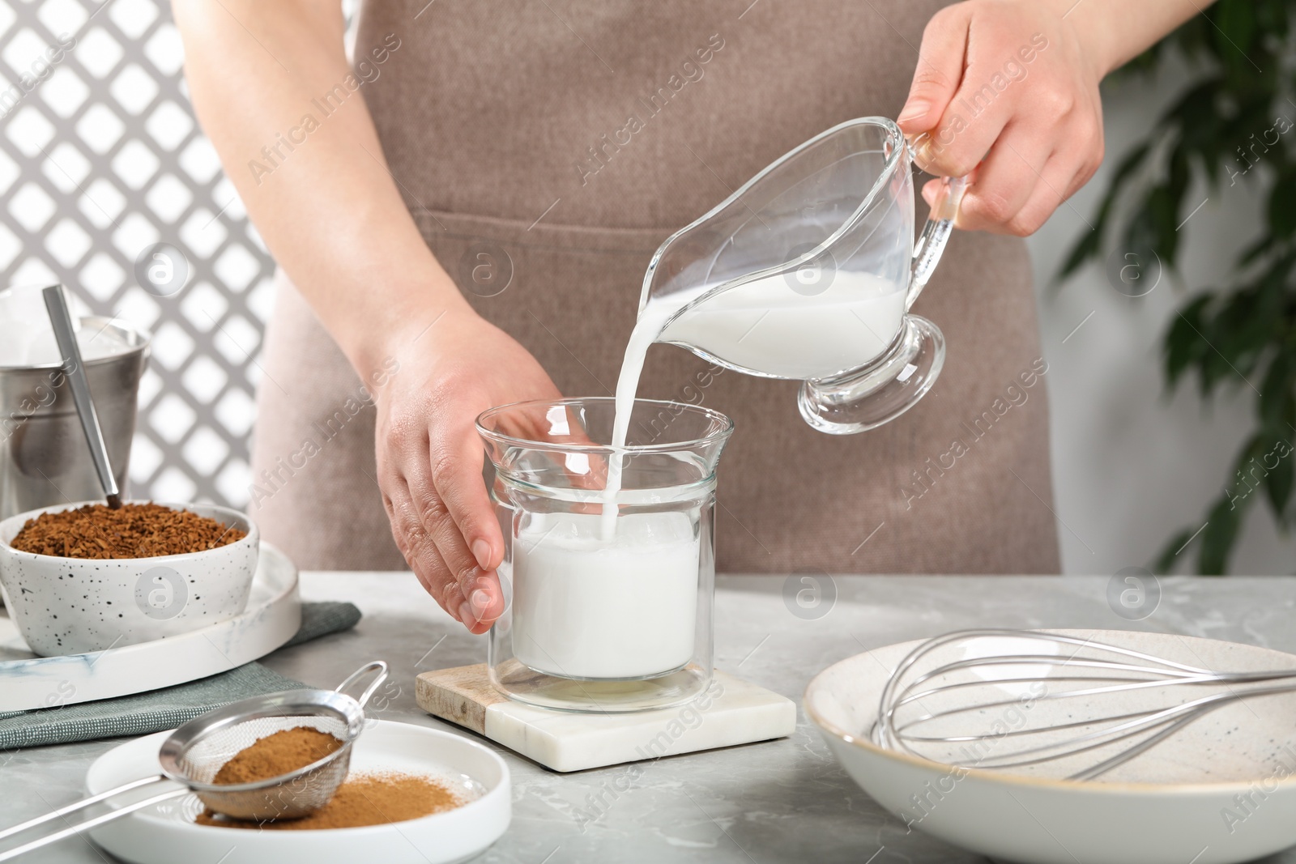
### What's the z-distance of point <626, 240> from the camera?
94.5 centimetres

### Given 120 centimetres, is the metal spoon nearer the camera than that? Answer yes or no.
yes

### The glass creamer pitcher is less than 100 centimetres from camera, true? Answer yes or no.
yes

### Find the real distance, not the image one, between the double-walled glass cup near <604, 553> and the marble coaster near <607, 731>.
5.7 centimetres

### Give me the range from the camera to point <74, 406>.
72.8 centimetres

### Give the depth of the double-walled glass cup relative to the camera.
61.0 centimetres

